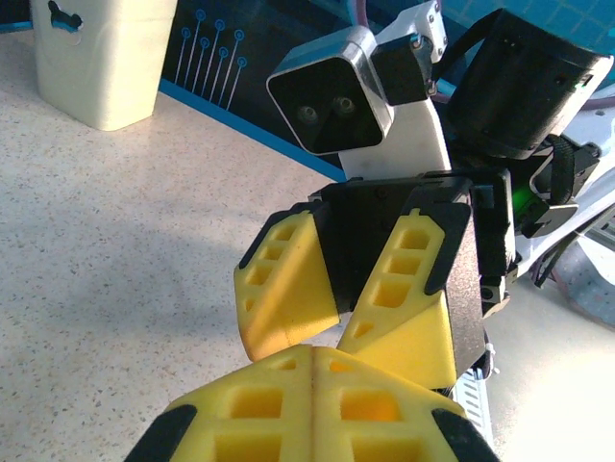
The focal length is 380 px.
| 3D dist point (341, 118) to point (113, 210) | 35.2 centimetres |
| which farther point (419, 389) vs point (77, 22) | point (77, 22) |
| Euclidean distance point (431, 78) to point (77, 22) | 45.9 centimetres |
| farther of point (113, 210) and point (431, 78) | point (113, 210) |
